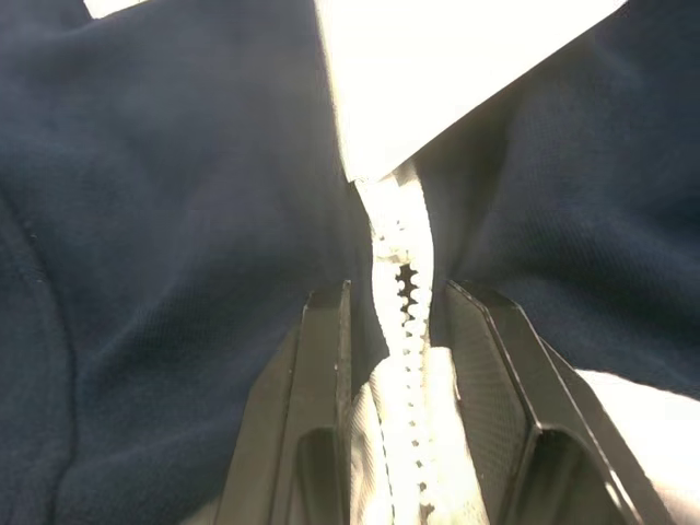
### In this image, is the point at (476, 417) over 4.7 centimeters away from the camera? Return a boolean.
True

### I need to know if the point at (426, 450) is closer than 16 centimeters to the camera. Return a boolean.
True

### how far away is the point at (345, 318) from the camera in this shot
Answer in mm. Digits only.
79

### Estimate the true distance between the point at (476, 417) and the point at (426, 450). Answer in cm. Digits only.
1.3

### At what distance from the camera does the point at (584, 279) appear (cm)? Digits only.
8.7

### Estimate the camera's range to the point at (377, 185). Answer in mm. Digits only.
97

